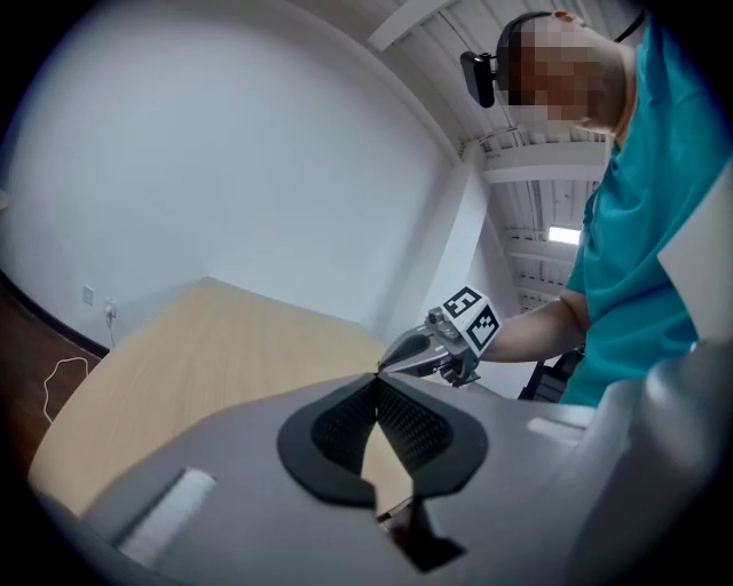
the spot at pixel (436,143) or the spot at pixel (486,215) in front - The spot at pixel (436,143).
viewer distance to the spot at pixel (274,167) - 74.0 cm.
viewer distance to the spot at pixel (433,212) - 143.7 cm.
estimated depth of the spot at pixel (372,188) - 107.6 cm.
